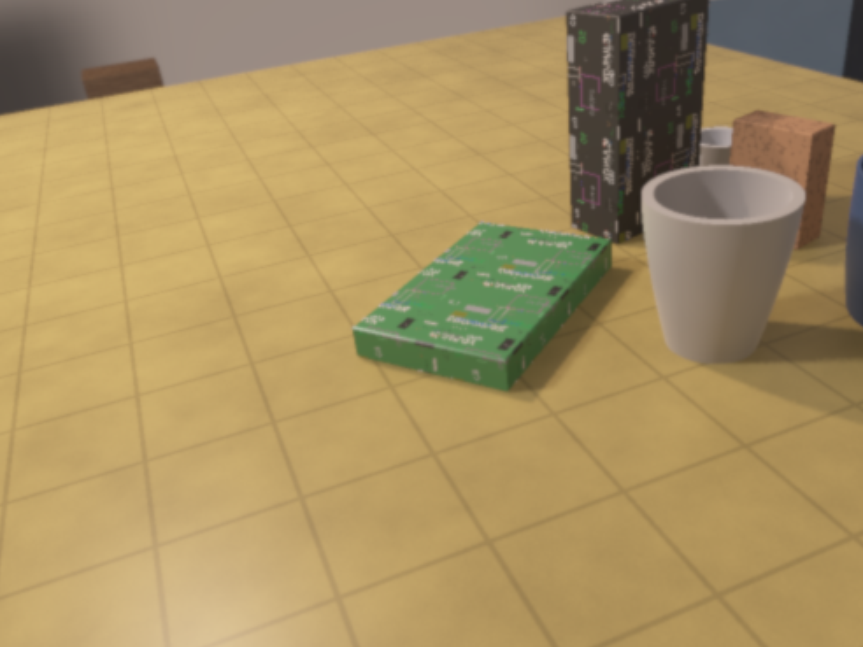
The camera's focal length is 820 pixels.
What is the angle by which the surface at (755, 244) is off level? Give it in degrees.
85

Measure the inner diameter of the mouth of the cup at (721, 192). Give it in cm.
5.4

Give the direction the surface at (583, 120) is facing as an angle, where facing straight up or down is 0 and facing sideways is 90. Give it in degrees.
90

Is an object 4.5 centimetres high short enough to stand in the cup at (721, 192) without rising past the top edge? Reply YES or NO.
YES

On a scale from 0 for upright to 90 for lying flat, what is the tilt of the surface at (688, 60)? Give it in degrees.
0

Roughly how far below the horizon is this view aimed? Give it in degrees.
30

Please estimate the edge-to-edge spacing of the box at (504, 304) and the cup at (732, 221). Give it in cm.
4.1

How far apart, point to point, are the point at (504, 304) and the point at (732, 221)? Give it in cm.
11.2

